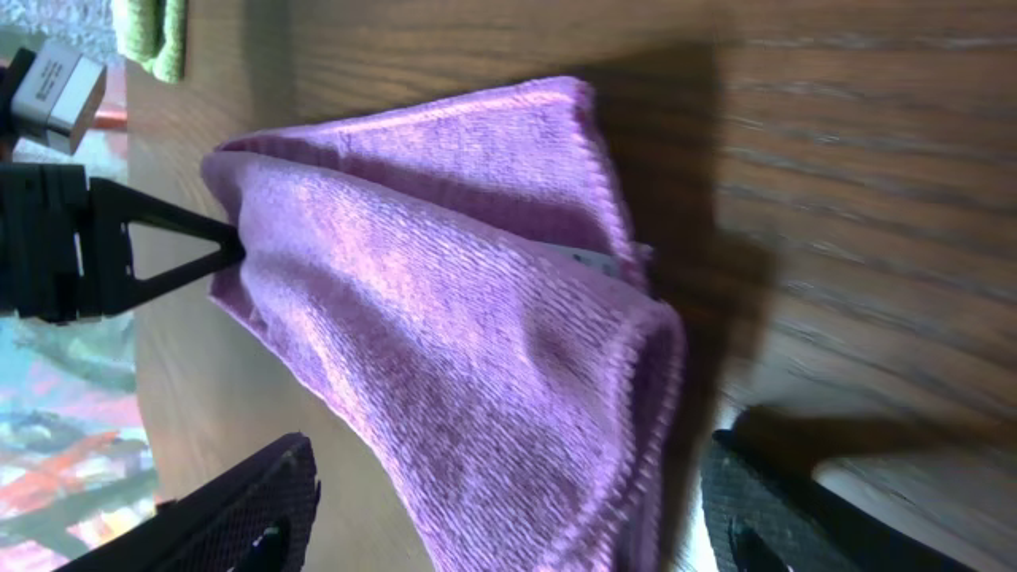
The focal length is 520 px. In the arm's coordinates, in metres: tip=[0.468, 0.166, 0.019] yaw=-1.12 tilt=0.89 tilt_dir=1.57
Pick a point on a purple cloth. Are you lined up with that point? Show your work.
Purple cloth: at (485, 355)
Spot straight below the gripper: (566, 447)
Error right in the picture: about -0.027 m
Error up in the picture: about 0.014 m
Picture right, in the arm's axes = (cos(yaw), sin(yaw)) = (cos(-1.12), sin(-1.12)) = (0.436, -0.900)
Picture up, in the arm's axes = (-sin(yaw), cos(yaw)) = (0.900, 0.436)
Move = error right * picture right + error up * picture up = -0.027 * (0.436, -0.900) + 0.014 * (0.900, 0.436) = (0.001, 0.030) m
New position = tip + move = (0.468, 0.166) + (0.001, 0.030) = (0.469, 0.196) m
Length of the move = sqrt(0.001^2 + 0.030^2) = 0.030 m
Lined up (within 0.02 m)? 0.030 >= 0.02, so no
